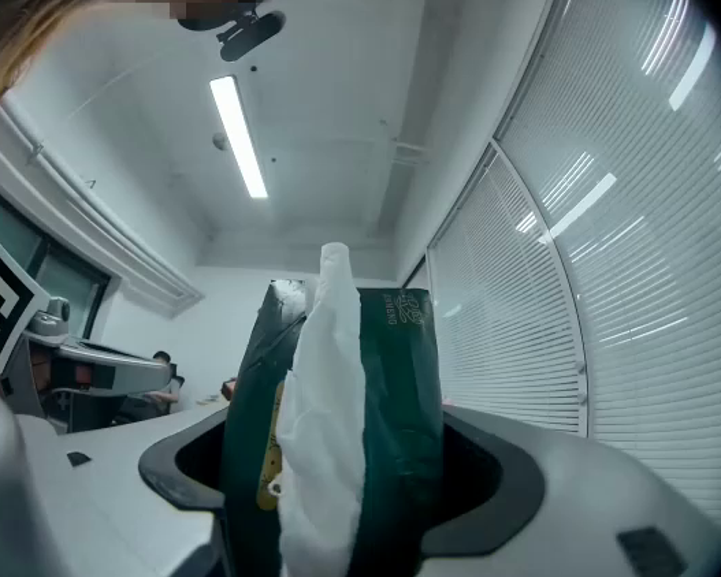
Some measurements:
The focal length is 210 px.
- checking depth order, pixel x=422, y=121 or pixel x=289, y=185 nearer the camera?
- pixel x=422, y=121
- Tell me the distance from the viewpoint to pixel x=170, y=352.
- 2.05 metres
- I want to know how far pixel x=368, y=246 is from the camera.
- 3.25 metres
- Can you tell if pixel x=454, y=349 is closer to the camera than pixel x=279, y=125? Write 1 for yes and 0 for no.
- 1
